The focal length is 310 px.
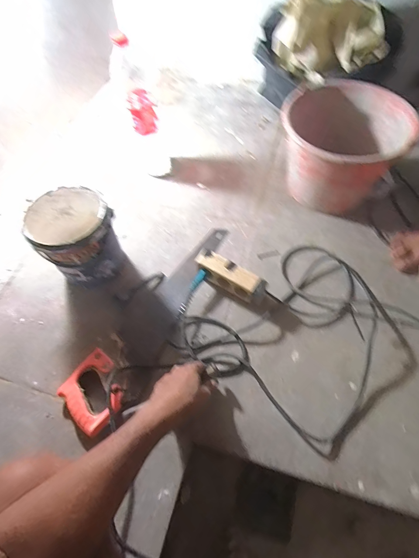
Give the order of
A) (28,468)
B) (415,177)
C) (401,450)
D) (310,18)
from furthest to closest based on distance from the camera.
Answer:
(415,177)
(310,18)
(401,450)
(28,468)

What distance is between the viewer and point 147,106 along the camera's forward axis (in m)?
0.75

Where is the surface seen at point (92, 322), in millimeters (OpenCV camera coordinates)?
(-248, 92, 658)

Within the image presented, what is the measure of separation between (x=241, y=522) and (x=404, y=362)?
0.42 metres

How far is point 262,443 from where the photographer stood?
537mm

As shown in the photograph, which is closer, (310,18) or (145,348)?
(145,348)

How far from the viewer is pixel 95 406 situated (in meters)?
0.58

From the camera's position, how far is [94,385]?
0.58 metres

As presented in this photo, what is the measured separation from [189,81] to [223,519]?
1.31 m

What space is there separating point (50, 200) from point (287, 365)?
574 millimetres

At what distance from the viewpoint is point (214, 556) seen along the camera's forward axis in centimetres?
53.3

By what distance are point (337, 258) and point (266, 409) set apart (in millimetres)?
374

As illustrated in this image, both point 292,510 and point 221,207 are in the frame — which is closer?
point 292,510

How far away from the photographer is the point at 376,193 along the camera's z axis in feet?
2.62

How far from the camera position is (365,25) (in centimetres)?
73.8

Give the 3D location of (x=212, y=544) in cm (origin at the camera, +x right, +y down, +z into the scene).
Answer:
(0.5, 46.2, 54.0)

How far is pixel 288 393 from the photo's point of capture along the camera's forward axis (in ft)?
1.89

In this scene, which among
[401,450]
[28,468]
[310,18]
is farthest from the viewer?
[310,18]

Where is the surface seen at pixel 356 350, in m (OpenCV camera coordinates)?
(0.286, 0.140, 0.605)

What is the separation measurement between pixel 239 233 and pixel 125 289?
304 millimetres

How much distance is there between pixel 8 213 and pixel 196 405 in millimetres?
749

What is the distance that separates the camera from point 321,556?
534mm
